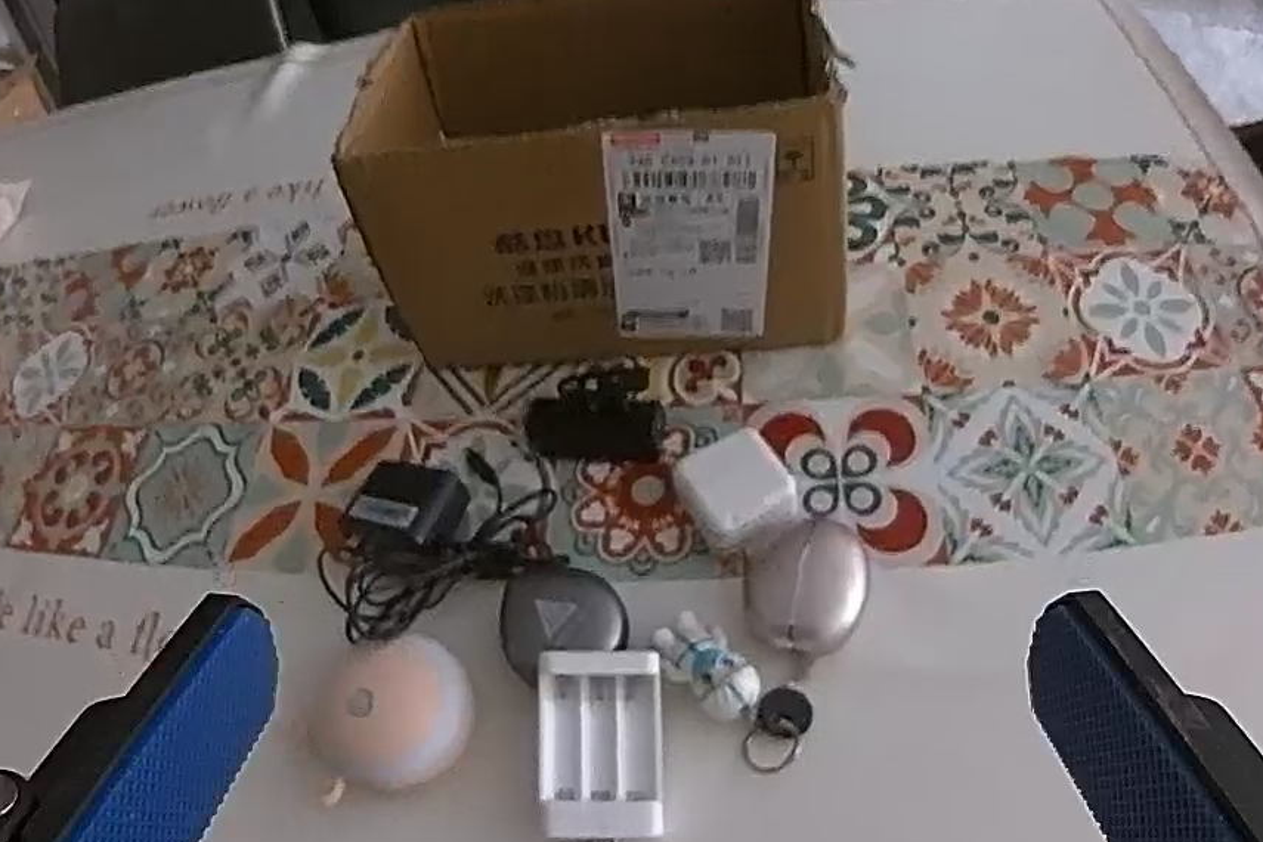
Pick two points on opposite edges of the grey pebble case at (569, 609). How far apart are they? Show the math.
Real span ~ 5.3 cm
Edge pixels: (499, 639), (615, 590)
Span in pixels = sqrt((615 - 499)**2 + (639 - 590)**2) = 126 px
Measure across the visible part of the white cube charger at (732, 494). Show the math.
Real span ~ 4.7 cm
Edge pixels: (693, 518), (785, 464)
Span in pixels = sqrt((785 - 693)**2 + (518 - 464)**2) = 107 px
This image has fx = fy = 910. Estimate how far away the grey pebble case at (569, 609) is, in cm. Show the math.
Depth = focal length * real span / span in pixels = 910 * 5.3 / 126 = 38.3 cm
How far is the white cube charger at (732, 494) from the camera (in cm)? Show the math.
Depth = focal length * real span / span in pixels = 910 * 4.7 / 107 = 40.0 cm
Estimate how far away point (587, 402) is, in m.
0.441
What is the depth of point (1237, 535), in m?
0.358
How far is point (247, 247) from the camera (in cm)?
63.2
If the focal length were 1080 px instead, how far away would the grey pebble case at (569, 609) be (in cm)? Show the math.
Depth = focal length * real span / span in pixels = 1080 * 5.3 / 126 = 45.4 cm
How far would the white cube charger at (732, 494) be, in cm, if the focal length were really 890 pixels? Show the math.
Depth = focal length * real span / span in pixels = 890 * 4.7 / 107 = 39.1 cm
